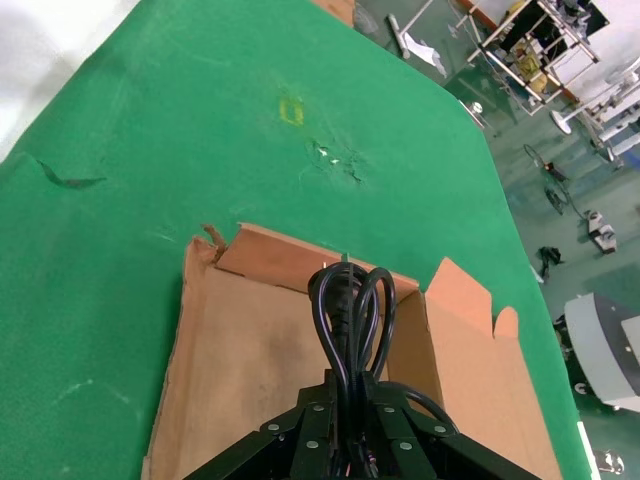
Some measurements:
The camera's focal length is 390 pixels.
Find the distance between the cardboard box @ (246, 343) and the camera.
~290 millimetres
